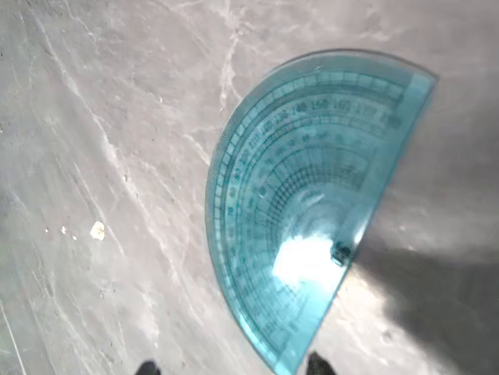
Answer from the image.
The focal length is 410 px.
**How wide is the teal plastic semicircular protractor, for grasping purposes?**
2.2 inches.

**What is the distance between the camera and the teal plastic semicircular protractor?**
4.7 inches.

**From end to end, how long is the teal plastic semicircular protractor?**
3.6 inches.

